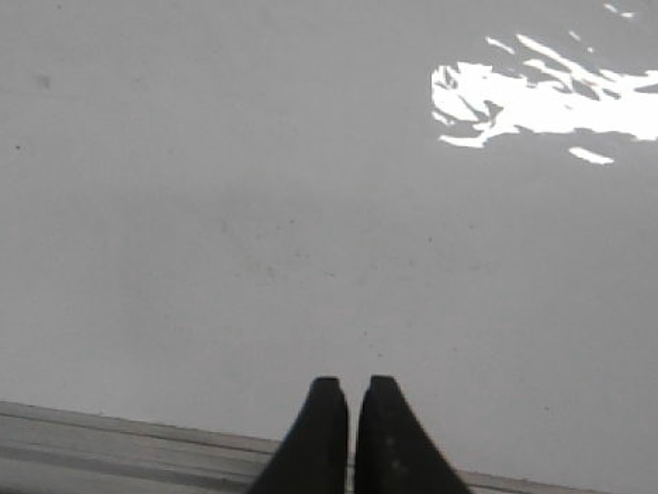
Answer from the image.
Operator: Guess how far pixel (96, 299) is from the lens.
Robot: Approximately 175 mm
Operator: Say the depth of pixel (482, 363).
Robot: Approximately 163 mm
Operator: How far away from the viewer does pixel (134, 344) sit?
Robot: Approximately 172 mm
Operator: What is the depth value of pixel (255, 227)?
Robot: Approximately 175 mm
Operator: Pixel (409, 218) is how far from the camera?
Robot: Approximately 172 mm
